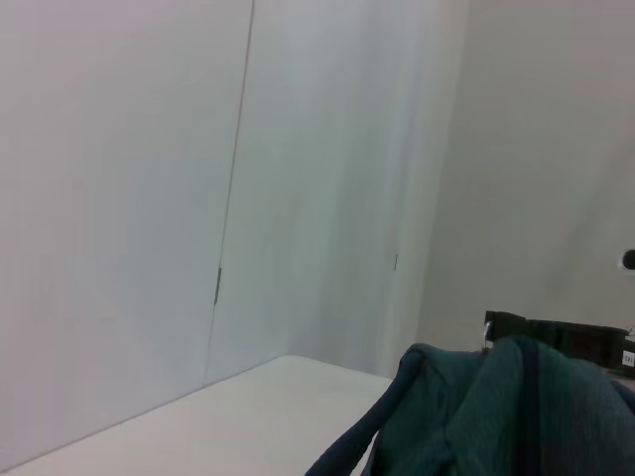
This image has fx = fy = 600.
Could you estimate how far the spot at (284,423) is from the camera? 65.4 centimeters
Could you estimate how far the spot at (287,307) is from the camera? 87.6 centimeters
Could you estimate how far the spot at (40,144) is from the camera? 44.5 centimeters
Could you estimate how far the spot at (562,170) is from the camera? 158.0 centimeters
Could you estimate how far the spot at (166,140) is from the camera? 57.1 centimeters
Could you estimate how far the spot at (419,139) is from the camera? 138.3 centimeters
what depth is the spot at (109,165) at 51.0 centimeters
